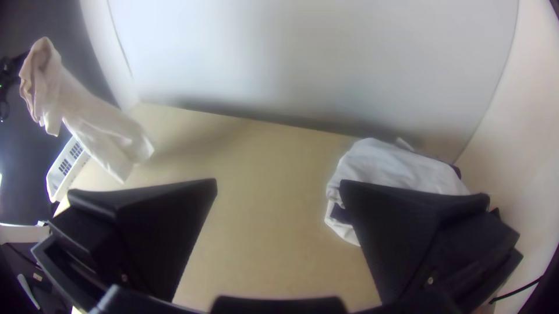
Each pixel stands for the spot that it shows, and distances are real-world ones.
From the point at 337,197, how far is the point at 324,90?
43.8 centimetres

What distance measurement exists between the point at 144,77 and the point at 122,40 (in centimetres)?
29.4

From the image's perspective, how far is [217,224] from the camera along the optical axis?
37.5 cm

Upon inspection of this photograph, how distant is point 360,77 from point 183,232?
643 mm

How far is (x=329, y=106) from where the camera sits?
715mm

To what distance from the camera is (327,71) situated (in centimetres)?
61.9

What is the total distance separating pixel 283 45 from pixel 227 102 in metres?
0.395

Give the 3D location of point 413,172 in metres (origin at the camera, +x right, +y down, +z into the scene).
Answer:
(0.252, 0.075, 0.311)

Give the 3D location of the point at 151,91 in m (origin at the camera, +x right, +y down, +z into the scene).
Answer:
(-0.798, -0.264, 1.033)

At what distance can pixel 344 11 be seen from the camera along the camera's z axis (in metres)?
0.461

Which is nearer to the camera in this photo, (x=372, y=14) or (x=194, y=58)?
(x=372, y=14)

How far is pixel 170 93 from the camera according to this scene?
97.7 centimetres

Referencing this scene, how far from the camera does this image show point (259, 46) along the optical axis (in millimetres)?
631

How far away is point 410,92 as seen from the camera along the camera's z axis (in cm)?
55.4

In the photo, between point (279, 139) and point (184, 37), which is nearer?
point (279, 139)

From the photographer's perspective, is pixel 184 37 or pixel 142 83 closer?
pixel 184 37

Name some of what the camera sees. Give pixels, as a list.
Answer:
- t-shirt [98, 124]

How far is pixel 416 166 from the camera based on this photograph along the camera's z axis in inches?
12.56
